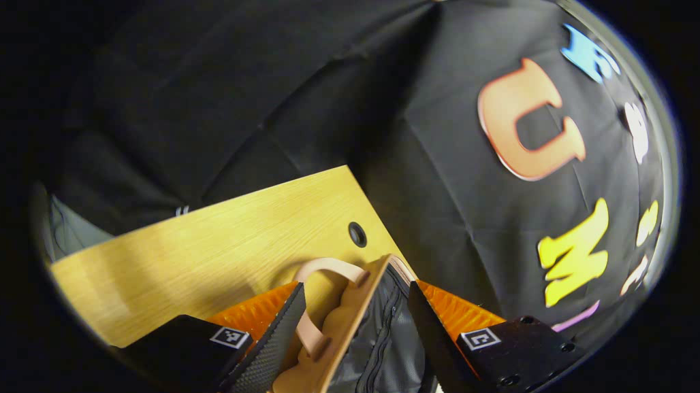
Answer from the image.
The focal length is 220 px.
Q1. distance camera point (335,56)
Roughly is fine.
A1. From the lens, point (335,56) is about 35 centimeters away.

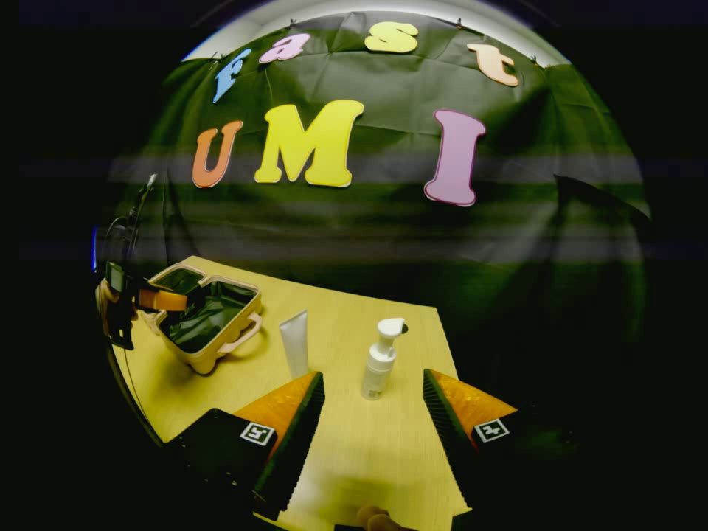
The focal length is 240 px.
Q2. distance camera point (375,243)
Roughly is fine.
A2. From the lens, point (375,243) is about 76 centimeters away.

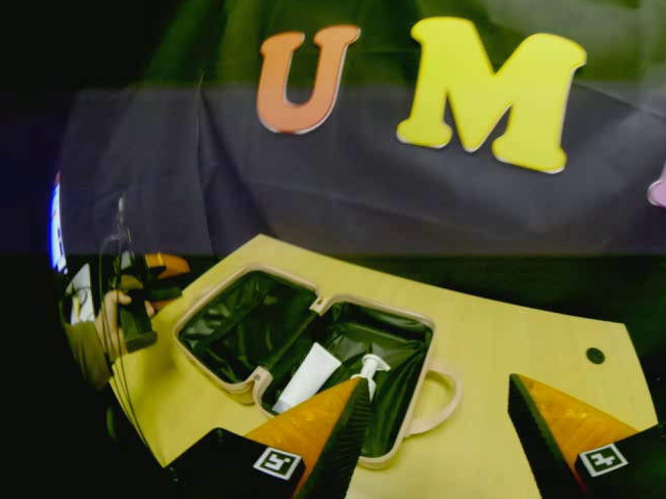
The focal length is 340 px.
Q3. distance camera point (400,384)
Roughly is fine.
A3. From the lens, point (400,384) is about 49 centimeters away.

